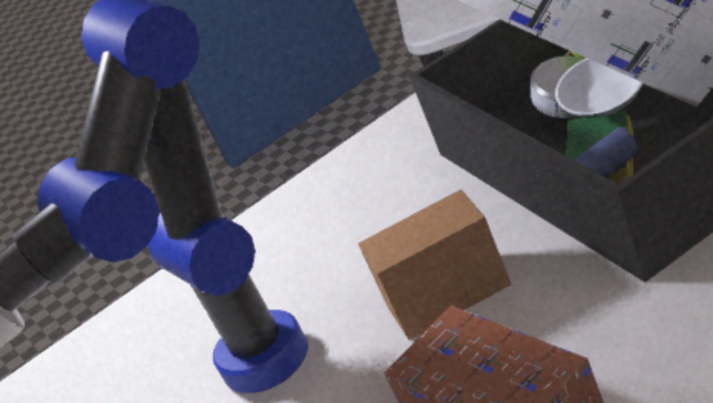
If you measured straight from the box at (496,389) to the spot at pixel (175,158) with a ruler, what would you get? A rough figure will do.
0.4 m.

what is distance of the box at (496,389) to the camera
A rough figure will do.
1.1 m.

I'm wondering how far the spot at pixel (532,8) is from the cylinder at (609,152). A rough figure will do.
0.2 m.

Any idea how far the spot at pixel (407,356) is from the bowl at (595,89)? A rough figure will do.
0.4 m.

